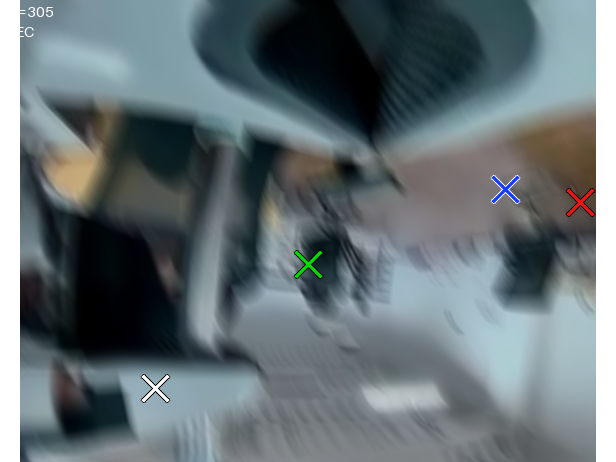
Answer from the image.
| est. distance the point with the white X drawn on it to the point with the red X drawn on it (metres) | 2.8 |
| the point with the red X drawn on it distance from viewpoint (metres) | 1.7 |
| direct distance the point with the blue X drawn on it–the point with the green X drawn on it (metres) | 2.2 |
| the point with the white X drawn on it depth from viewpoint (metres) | 0.1 |
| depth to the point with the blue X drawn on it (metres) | 2.0 |
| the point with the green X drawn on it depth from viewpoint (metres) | 3.2 |
